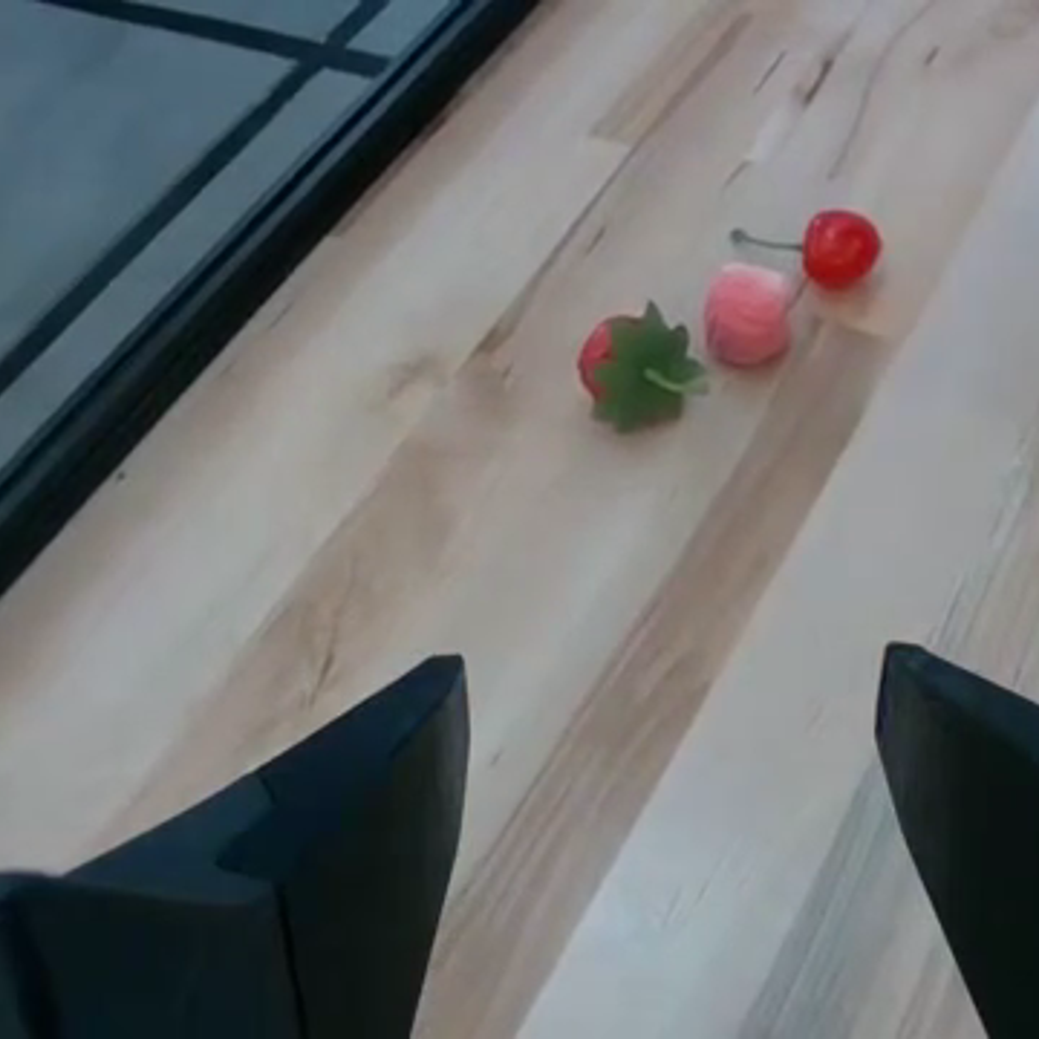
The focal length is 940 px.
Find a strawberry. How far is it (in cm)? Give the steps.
Position in the image: (639, 365)
Endpoints: (622, 316), (660, 422)
Size in pixels = sqrt((660 - 622)^2 + (422 - 316)^2) = 113 px
Physical size ≈ 3.5 cm
Distance = focal length * physical size / size in pixels = 940 * 3.5 / 113 = 29.1 cm
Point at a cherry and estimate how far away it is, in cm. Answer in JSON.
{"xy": [838, 246], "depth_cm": 29.6}
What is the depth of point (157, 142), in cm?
202.0
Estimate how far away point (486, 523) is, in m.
0.29
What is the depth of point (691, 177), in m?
0.35
